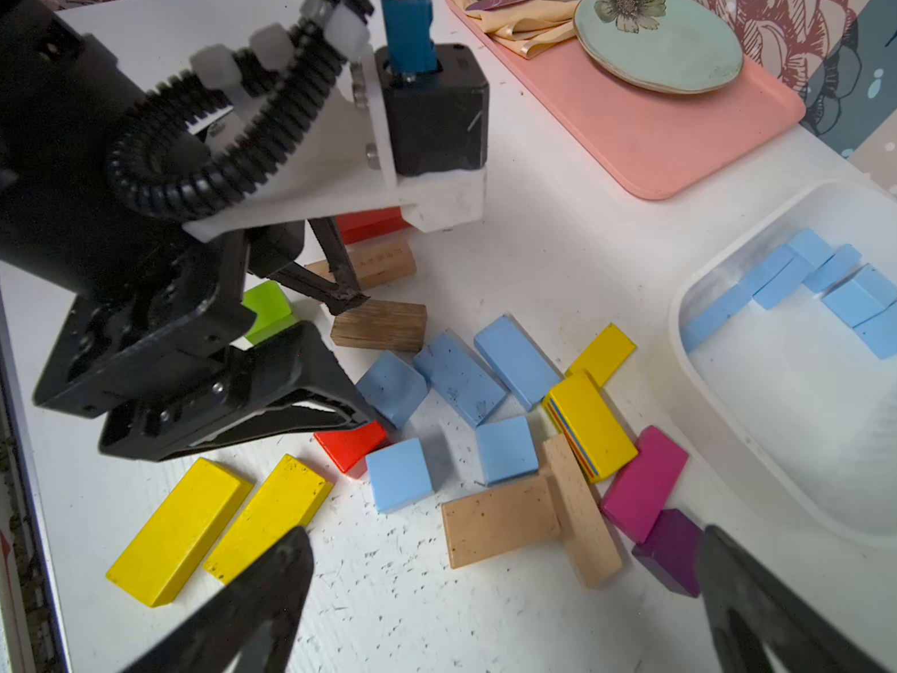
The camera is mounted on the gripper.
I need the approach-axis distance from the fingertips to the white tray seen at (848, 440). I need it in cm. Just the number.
14.9

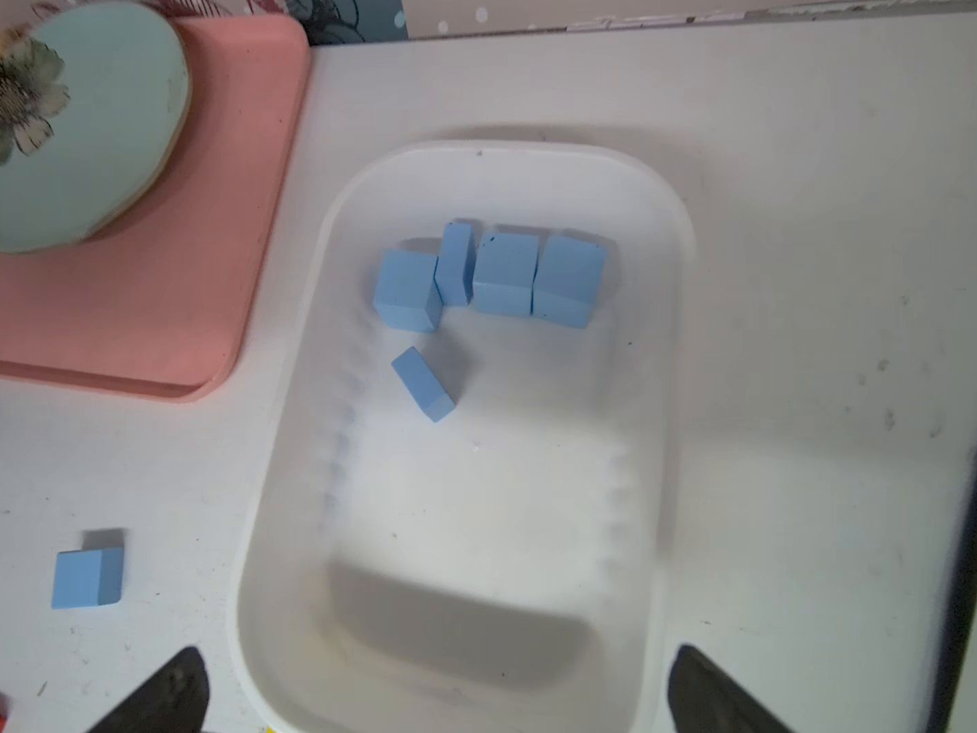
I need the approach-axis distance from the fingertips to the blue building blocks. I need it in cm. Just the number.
17.2

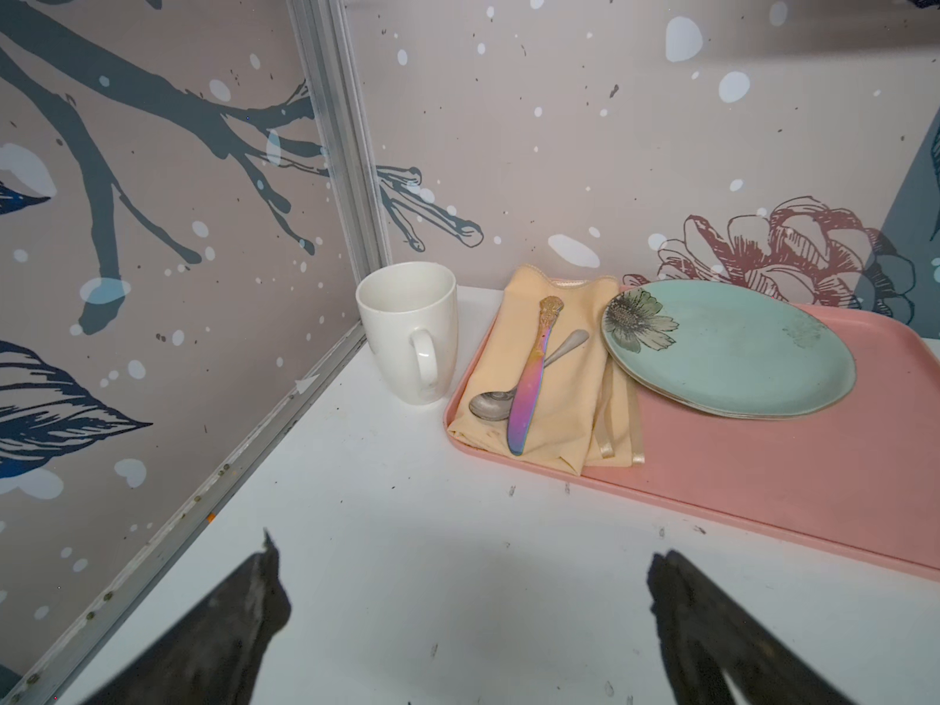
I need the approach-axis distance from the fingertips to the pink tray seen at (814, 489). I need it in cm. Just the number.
13.3

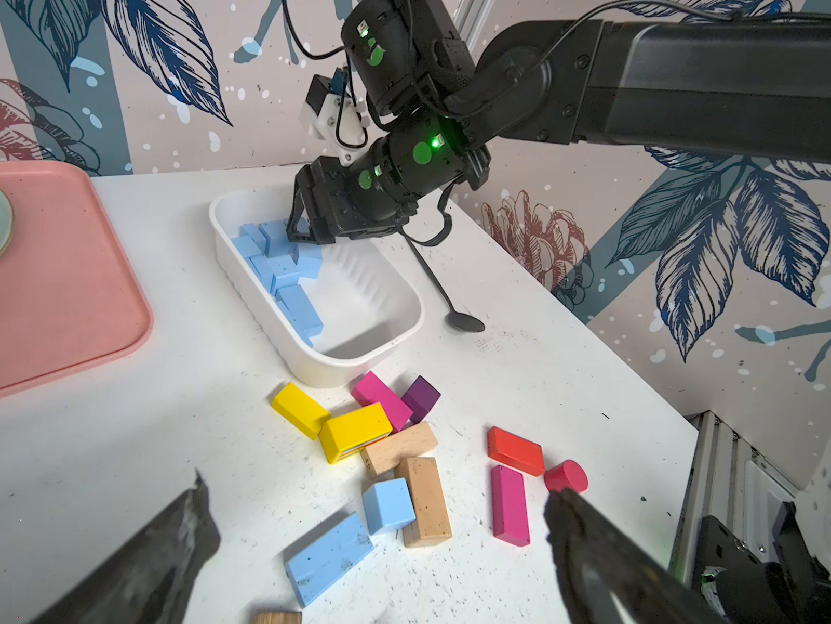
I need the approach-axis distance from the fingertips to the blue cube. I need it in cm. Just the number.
11.8

